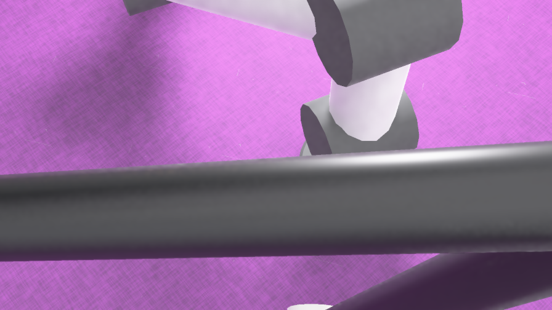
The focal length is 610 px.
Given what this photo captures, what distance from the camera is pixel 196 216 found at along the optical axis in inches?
9.30

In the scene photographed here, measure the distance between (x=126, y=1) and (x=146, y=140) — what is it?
0.205 metres

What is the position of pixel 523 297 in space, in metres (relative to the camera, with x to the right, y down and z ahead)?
(0.116, 0.067, 0.286)

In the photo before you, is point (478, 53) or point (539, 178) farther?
point (478, 53)

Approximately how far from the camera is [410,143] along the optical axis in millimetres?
714

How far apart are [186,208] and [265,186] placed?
0.107 feet

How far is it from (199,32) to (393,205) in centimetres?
78.3

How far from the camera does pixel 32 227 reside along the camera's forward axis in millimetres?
255

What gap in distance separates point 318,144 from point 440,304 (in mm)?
398

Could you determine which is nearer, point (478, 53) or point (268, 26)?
point (268, 26)

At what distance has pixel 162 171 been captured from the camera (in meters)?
0.250

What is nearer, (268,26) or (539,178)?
(539,178)

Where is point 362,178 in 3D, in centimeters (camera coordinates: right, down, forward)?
(3.1, 0.8, 22.3)

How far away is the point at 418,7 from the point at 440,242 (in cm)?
34.4

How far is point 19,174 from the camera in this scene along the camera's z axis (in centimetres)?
27.7

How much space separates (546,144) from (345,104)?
0.426m

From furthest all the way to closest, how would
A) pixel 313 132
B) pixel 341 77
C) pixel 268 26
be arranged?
pixel 313 132
pixel 268 26
pixel 341 77

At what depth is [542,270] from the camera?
0.262 m

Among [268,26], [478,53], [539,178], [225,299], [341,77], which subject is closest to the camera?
[539,178]

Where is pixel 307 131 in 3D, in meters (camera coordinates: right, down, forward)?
(0.038, -0.029, 0.752)

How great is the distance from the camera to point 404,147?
28.21 inches

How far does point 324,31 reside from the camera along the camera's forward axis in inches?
22.00

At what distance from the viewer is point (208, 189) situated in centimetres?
23.7
